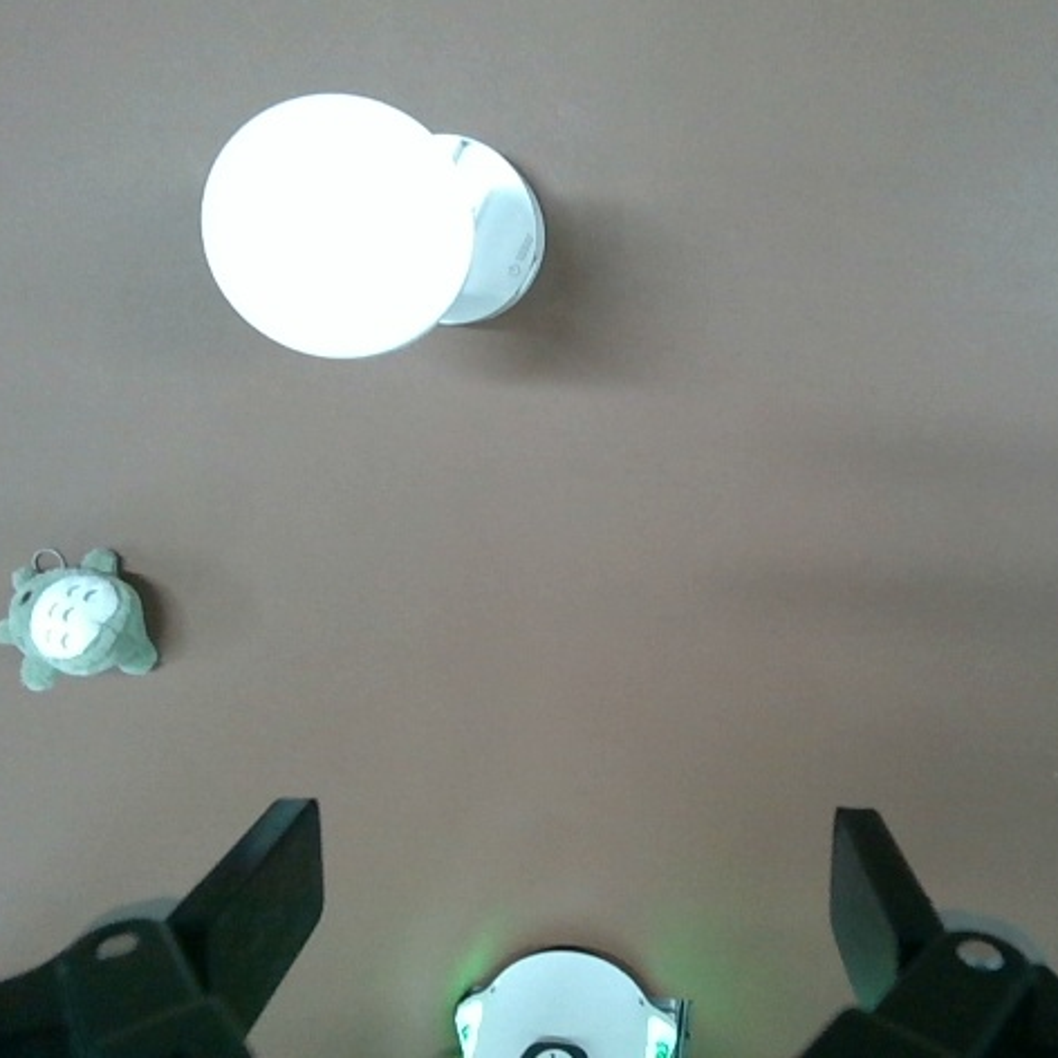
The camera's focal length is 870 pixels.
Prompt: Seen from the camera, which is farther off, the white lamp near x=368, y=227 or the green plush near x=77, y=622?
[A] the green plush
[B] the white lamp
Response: [A] the green plush

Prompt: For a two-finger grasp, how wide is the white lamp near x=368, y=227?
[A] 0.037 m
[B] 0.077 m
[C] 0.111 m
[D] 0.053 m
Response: [C] 0.111 m

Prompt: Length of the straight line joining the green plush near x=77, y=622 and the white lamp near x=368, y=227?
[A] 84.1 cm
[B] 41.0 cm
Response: [B] 41.0 cm

